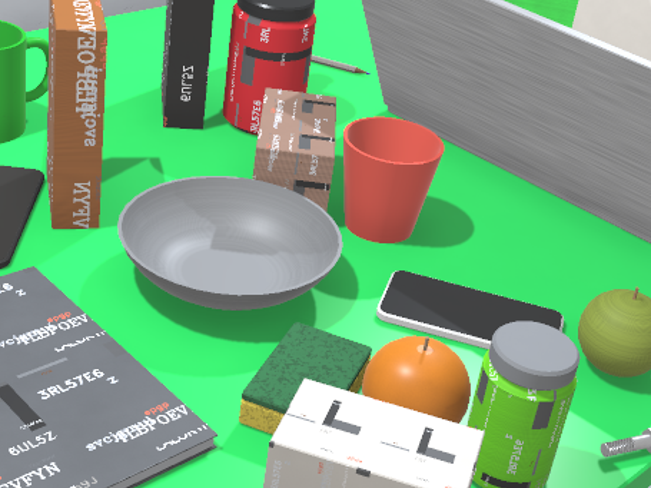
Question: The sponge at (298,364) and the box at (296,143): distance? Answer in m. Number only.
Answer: 0.25

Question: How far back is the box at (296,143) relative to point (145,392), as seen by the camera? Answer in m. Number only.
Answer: 0.21

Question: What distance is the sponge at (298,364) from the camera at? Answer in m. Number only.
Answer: 0.82

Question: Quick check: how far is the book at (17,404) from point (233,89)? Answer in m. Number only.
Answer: 0.47

